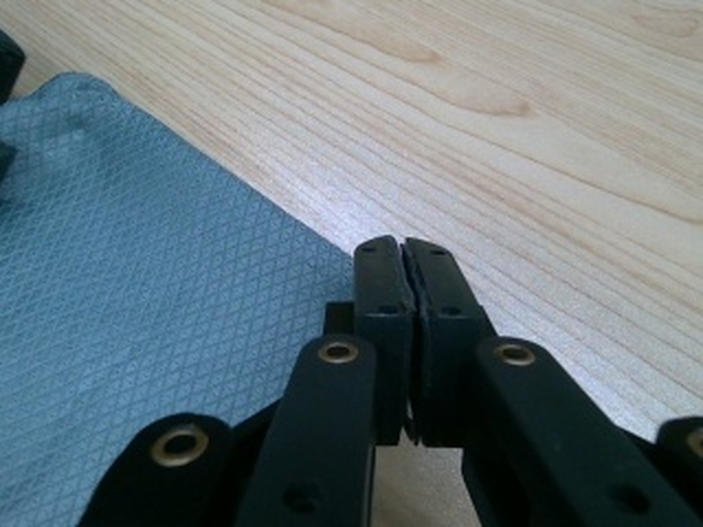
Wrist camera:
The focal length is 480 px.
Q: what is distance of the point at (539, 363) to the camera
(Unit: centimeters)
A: Around 6.6cm
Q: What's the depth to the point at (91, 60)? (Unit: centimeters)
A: Around 15.0cm
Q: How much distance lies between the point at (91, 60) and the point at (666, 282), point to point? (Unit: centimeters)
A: Around 17.8cm
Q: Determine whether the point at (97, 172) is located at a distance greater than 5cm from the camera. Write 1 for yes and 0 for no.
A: 1
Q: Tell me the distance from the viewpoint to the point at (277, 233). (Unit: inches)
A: Around 4.1in
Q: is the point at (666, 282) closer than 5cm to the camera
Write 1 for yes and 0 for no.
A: 0
